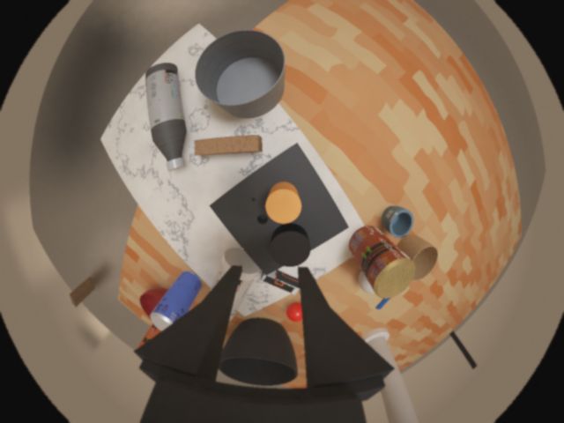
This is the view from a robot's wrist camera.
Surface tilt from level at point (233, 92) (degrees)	0
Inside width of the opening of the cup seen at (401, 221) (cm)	4
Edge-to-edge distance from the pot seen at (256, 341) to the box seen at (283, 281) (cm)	11
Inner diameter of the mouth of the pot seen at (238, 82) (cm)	11
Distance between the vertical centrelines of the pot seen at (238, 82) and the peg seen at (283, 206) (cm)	17
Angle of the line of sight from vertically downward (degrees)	17
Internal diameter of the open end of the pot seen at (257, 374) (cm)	16
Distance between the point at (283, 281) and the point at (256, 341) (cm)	13
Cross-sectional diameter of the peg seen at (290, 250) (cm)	5
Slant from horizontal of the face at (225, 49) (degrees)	90
